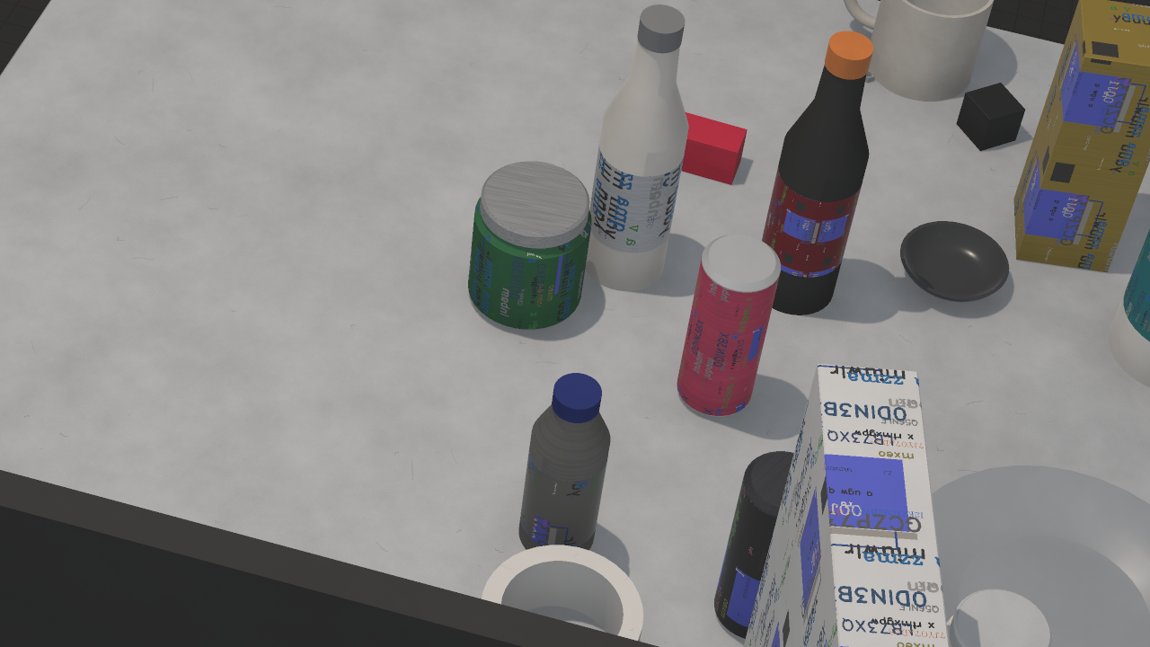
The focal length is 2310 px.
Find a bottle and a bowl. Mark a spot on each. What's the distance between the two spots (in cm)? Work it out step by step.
Bottle: at (820, 181), depth ~ 158.9 cm
Bowl: at (954, 261), depth ~ 173.6 cm
Offset across the image ~ 12.7 cm
Depth offset = 173.6 - 158.9 = 14.7 cm
Straight-line distance = sqrt(offset across the image**2 + depth offset**2) = sqrt(12.7**2 + 14.7**2) = 19.4 cm
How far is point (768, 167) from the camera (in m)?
1.793
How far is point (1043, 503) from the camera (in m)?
1.572
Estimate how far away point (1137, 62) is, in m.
1.604
